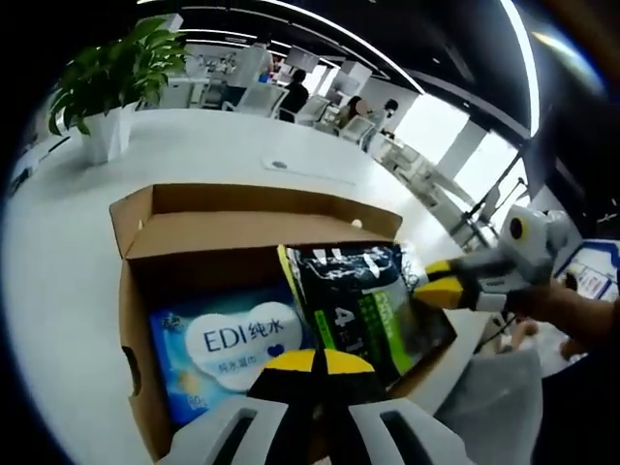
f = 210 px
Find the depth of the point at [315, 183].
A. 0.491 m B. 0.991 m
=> A
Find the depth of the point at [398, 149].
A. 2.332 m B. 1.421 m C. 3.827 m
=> C
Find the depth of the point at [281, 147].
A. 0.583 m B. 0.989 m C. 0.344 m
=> A
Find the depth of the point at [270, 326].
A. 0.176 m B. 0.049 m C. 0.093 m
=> A
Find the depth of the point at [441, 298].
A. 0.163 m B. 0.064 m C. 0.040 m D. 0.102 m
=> A
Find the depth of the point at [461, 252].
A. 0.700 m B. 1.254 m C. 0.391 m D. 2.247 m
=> A
